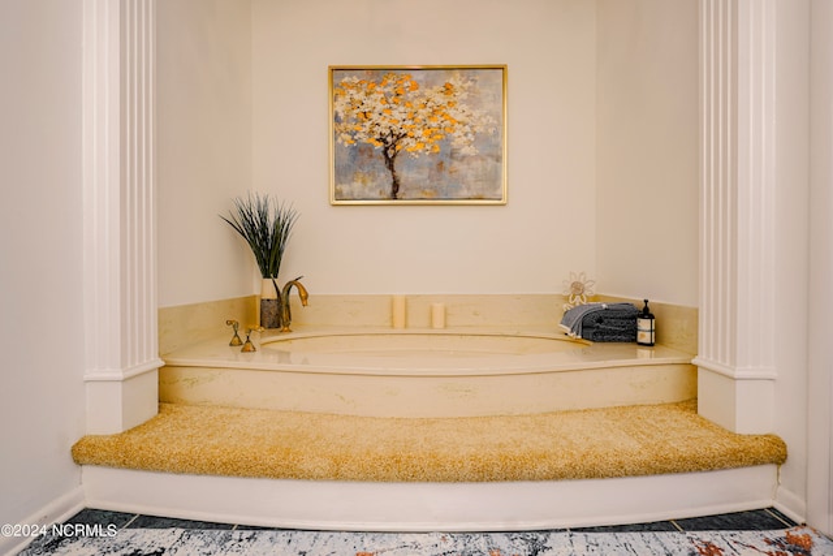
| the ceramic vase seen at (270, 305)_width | 0.08 meters |
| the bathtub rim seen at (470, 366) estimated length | 1.78 meters |
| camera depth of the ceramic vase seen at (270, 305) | 2.46 meters |
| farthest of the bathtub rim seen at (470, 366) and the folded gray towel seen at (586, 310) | the folded gray towel |
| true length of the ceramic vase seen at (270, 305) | 0.22 meters |
